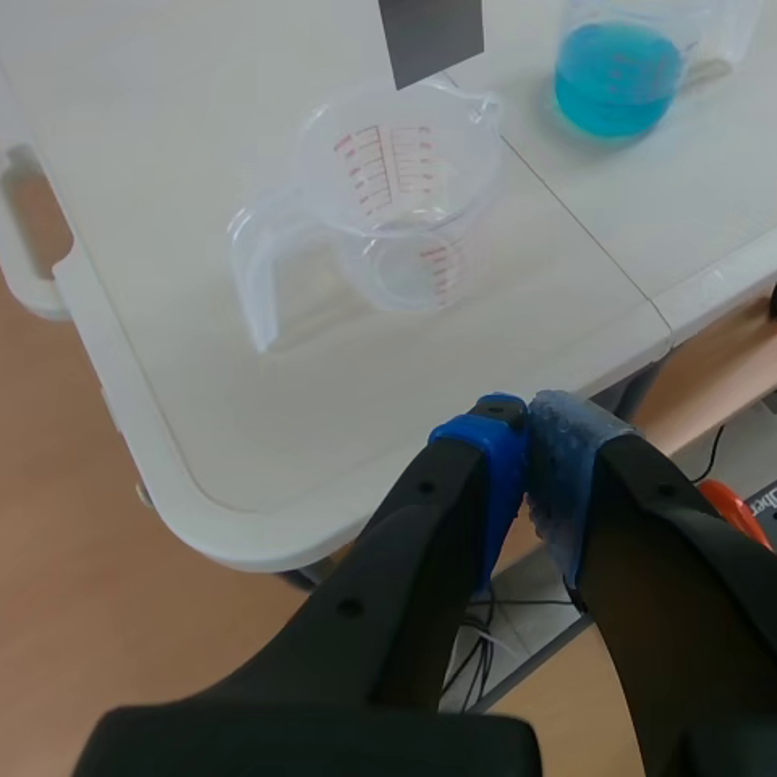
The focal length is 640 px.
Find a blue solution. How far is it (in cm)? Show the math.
Pixel: (617, 73)
Endpoints: (556, 80), (679, 80)
Apparent span = 679 - 556 = 123 px
Physical span ≈ 7.2 cm
Distance from the camera = focal length × physical span / apparent span = 640 × 7.2 / 123 = 37.5 cm
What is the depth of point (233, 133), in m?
0.399
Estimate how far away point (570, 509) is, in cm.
11.5
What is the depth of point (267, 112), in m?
0.406
